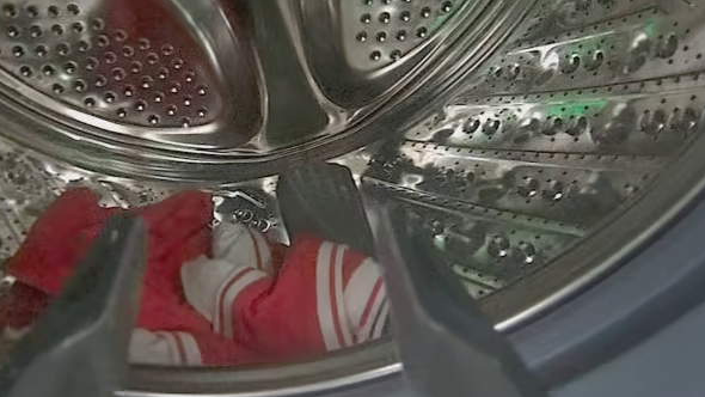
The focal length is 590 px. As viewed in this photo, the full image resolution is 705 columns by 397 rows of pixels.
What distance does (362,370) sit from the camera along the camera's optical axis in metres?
0.25

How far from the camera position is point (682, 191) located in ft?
0.75

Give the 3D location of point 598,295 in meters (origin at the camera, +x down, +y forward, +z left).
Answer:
(0.037, 0.234, -0.090)

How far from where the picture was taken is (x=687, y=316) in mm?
211

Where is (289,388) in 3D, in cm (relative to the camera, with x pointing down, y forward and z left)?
(8.0, 24.7, 2.7)

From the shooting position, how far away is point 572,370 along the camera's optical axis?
0.742 feet

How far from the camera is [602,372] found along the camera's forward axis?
0.718ft

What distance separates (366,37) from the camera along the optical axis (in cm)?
47.4

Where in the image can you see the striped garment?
[301,306]

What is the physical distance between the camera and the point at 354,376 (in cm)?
25.1

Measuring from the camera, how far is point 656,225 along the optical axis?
23.3cm

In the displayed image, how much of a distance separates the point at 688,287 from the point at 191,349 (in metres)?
0.20

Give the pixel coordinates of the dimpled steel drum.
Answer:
[588, 19]
